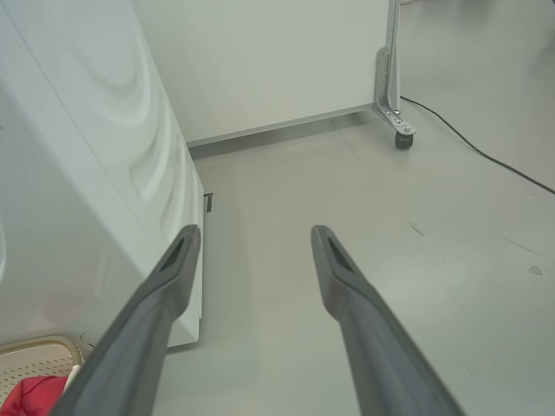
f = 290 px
Find the depth of the point at (386, 157). Roughly is fine. Reply in plain English. Answer: 76cm.
I wonder if the point at (404, 259) is further away from the camera than the caster @ (397, 138). Yes or no? Answer: No
Less than 60cm between the lens and the point at (481, 40)? Yes or no? Answer: No
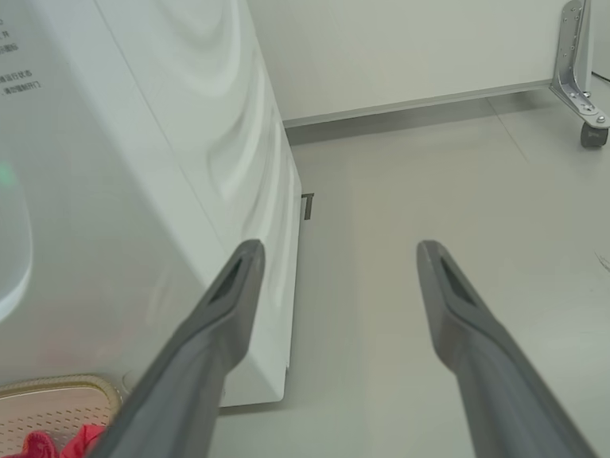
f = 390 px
Find the depth of the caster @ (592, 132). Roughly is fine. Reply in plain English. Answer: 64cm.
Less than 28cm between the lens and the white panel @ (413, 9)? Yes or no? Answer: No
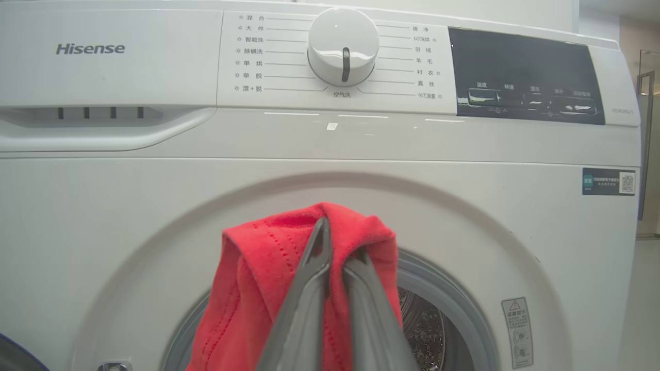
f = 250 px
Find the depth of the point at (553, 313). Roughly is fine. Reply in plain English. Answer: 21cm.
Less than 40cm between the lens and the point at (398, 213)? Yes or no? Answer: Yes
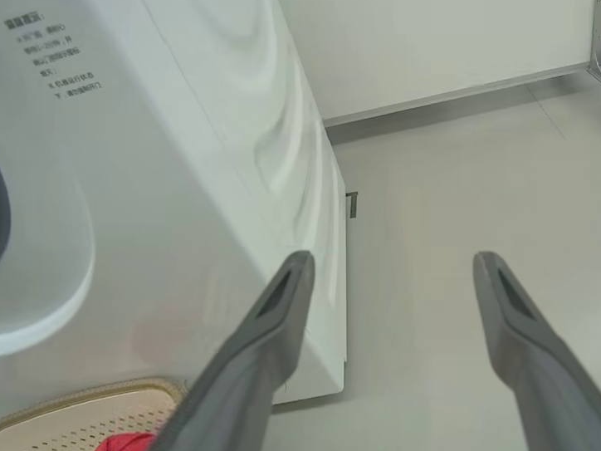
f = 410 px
Find the depth of the point at (482, 167). Roughly is fine. Reply in plain English. Answer: 70cm.
Less than 90cm between the lens and the point at (266, 204)? Yes or no? Answer: Yes
